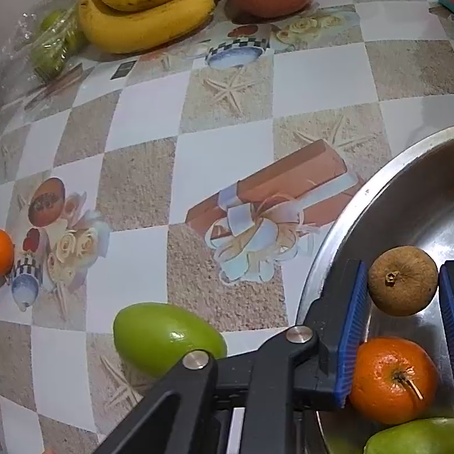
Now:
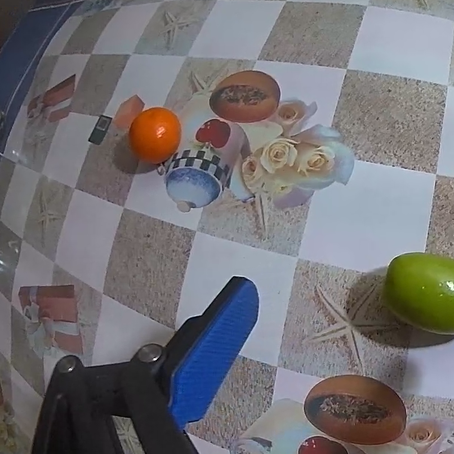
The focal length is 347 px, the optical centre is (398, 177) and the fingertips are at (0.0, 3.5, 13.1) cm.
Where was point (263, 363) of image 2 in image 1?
[88, 431]
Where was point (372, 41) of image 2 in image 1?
[124, 120]
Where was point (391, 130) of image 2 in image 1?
[134, 196]
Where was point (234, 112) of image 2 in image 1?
[41, 219]
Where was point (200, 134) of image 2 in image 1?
[25, 244]
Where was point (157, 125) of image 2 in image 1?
out of view
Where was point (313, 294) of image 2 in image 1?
[100, 362]
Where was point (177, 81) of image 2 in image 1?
[11, 204]
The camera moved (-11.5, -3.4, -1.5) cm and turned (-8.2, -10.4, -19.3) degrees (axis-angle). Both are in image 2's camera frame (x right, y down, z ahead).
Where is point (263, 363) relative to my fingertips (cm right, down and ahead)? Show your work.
Match in image 1: (88, 431)
Lens distortion: too large to triangulate
Depth by eye ≈ 15.3 cm
Right of the camera ≈ -7.1 cm
Down from the camera ≈ 9.7 cm
Offset = (right, down, depth) - fingertips = (-7.1, 9.7, 15.3) - (0.0, 3.5, 13.1) = (-7.1, 6.2, 2.2) cm
Between the fingers? no
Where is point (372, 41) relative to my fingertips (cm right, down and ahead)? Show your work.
Match in image 1: (124, 120)
Lens distortion: too large to triangulate
Depth by eye ≈ 22.3 cm
Right of the camera ≈ -1.8 cm
Down from the camera ≈ -9.3 cm
Offset = (right, down, depth) - fingertips = (-1.8, -9.3, 22.3) - (0.0, 3.5, 13.1) = (-1.8, -12.8, 9.2) cm
Between the fingers? no
